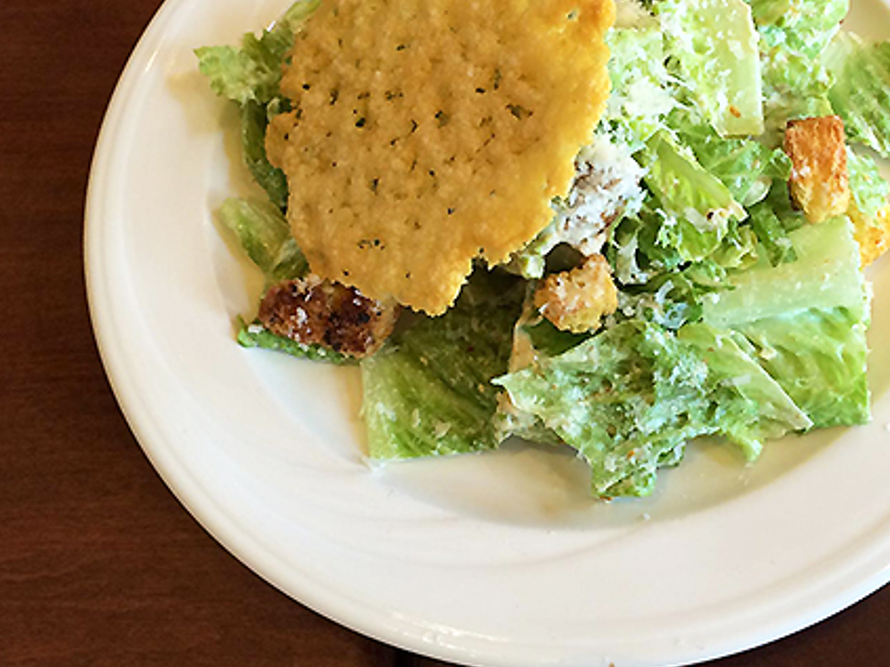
[INFO] the crouton at (327, 316) longest dimension (m): 0.036
[INFO] the white plate at (524, 501) distance from lens (m): 0.352
[INFO] the crouton at (327, 316)–the parmesan crisp at (442, 93) distance (m): 0.069
